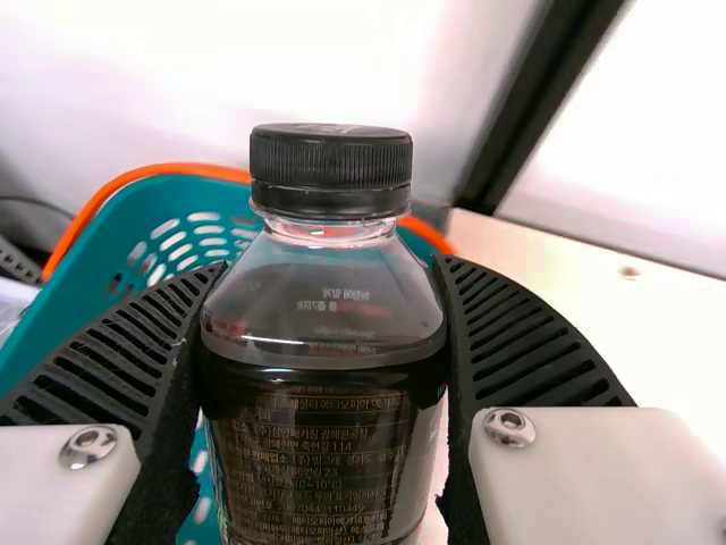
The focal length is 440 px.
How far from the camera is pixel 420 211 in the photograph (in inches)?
17.80

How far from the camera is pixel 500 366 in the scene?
87 millimetres

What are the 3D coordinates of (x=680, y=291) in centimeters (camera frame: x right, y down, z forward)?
(29.4, 2.4, 40.7)

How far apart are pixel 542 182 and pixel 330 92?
214 mm

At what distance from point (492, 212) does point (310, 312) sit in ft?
1.214

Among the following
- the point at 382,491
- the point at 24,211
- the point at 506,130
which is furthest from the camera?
the point at 24,211

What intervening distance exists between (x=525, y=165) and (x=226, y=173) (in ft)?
0.870

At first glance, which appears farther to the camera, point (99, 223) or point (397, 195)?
point (99, 223)

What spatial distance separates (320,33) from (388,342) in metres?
0.325

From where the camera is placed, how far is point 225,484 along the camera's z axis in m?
0.102

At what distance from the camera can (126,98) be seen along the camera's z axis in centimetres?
47.1

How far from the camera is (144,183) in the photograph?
350 millimetres

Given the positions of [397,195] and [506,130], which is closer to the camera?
[397,195]

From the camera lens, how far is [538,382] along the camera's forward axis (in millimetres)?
81

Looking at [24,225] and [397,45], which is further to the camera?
[24,225]

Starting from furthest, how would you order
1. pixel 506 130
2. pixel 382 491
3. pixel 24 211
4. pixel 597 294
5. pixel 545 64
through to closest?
pixel 24 211 > pixel 597 294 > pixel 506 130 > pixel 545 64 > pixel 382 491

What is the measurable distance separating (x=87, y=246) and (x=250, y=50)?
0.207 m

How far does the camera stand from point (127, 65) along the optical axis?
42.8 centimetres

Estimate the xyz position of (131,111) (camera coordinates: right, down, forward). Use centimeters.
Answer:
(-25.8, -17.1, 48.8)

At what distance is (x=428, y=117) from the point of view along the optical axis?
0.387 metres

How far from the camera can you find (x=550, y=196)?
1.412 ft

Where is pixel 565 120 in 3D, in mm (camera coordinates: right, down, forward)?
(162, -116, 352)

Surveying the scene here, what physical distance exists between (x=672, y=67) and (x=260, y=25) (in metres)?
0.303
